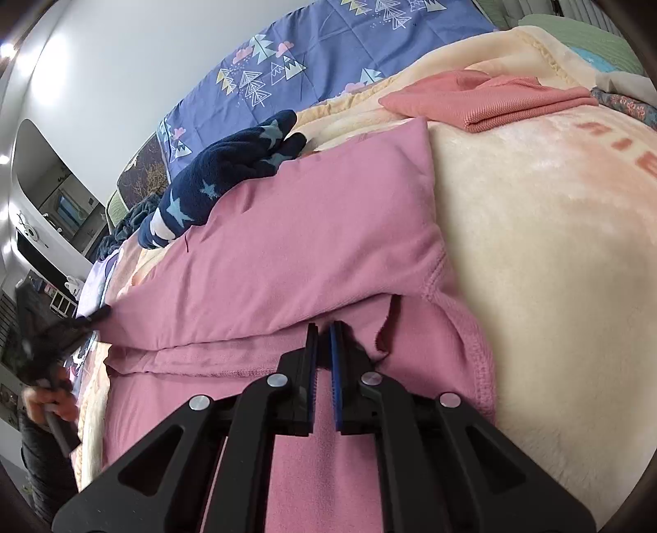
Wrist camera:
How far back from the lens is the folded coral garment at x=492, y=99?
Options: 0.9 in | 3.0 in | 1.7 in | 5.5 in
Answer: 5.5 in
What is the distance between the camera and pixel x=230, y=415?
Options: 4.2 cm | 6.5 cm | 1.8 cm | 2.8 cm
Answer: 6.5 cm
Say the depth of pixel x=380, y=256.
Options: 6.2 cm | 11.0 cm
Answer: 11.0 cm
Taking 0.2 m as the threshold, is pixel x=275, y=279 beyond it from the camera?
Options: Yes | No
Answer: No
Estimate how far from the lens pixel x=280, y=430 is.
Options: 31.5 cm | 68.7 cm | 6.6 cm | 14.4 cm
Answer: 6.6 cm
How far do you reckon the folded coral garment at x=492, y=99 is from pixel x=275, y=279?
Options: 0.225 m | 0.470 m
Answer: 0.225 m
